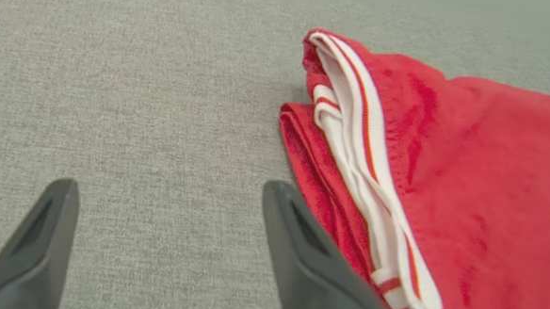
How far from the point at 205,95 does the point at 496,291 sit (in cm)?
15.0

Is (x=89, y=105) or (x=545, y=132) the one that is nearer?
(x=89, y=105)

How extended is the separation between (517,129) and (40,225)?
0.226 meters

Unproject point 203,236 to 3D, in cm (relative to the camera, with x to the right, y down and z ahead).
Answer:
(-2.7, 3.2, 17.8)

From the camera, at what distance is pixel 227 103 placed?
24.1 centimetres

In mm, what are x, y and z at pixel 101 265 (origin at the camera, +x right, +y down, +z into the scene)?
(-60, 40, 154)

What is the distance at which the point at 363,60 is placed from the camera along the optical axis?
0.219 m

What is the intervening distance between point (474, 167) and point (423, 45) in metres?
0.160

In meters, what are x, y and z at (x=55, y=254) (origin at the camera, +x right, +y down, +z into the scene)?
(-0.040, 0.018, 0.077)

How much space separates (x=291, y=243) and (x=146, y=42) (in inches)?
8.06

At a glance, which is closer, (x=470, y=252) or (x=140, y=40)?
(x=470, y=252)

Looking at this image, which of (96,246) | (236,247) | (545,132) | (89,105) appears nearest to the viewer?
(96,246)

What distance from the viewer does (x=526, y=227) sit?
0.694 feet

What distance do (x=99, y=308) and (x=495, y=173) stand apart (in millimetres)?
175

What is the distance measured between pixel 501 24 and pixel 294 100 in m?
0.271

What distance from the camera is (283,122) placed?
0.233 m

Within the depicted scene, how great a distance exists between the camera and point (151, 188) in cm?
18.5

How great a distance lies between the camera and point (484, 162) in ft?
0.738

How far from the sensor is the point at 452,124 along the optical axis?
0.224 m

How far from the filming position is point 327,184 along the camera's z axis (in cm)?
20.1

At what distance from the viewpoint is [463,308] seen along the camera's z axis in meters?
0.182

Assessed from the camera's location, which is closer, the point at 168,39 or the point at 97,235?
the point at 97,235

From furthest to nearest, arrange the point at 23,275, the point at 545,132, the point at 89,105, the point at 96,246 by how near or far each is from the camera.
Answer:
the point at 545,132
the point at 89,105
the point at 96,246
the point at 23,275
